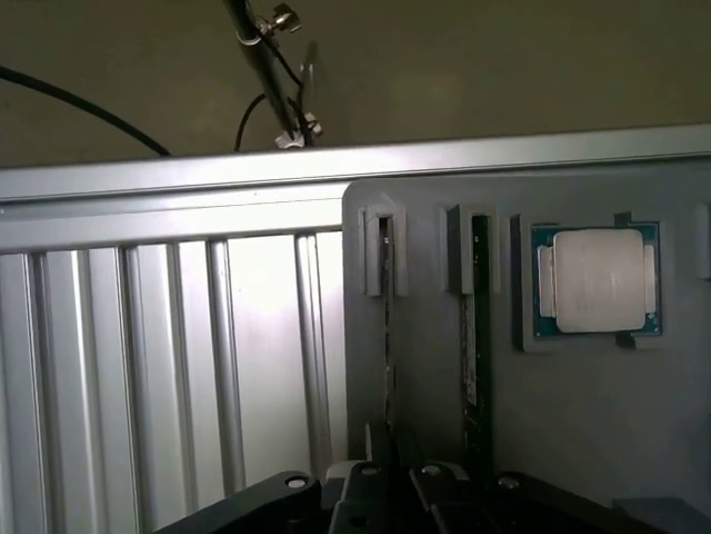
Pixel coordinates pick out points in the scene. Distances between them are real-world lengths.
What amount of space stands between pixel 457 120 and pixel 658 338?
966 mm

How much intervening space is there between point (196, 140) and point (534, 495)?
3.568 feet

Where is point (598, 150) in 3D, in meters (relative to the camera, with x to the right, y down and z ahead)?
(0.111, -0.055, 0.197)

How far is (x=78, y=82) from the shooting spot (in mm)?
1034

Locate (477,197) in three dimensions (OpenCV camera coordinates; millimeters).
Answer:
(53, -32, 189)

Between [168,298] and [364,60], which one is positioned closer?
[168,298]

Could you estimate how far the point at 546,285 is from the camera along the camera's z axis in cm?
17.8

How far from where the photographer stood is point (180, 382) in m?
0.197

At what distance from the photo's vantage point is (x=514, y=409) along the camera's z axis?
0.623ft

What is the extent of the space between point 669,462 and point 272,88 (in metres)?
0.460

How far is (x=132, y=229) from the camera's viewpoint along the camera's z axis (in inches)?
7.62

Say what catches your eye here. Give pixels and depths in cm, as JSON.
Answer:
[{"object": "grey holder", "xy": [577, 411], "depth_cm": 19.1}, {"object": "processor", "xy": [599, 280], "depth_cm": 17.7}, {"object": "ram", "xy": [388, 334], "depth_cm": 18.1}, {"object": "gray tray", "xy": [599, 444], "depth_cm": 19.1}]

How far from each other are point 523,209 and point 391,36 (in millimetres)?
1025

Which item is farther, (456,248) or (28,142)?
(28,142)

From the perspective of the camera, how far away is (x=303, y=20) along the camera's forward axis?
1049mm

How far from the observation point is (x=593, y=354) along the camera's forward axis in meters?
0.191

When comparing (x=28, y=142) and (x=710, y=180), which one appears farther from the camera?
(x=28, y=142)

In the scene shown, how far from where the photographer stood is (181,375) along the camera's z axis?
0.197 meters
